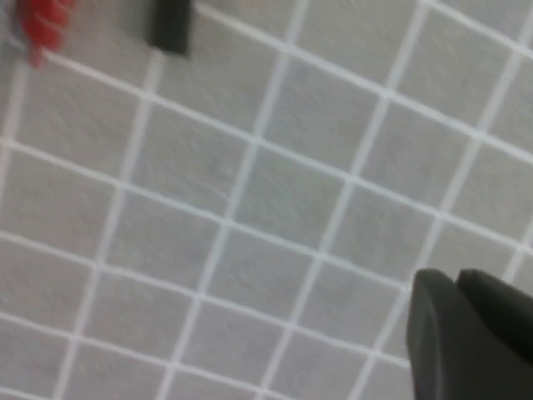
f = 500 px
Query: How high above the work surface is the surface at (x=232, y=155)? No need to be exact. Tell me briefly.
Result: Its height is 0.00 meters.
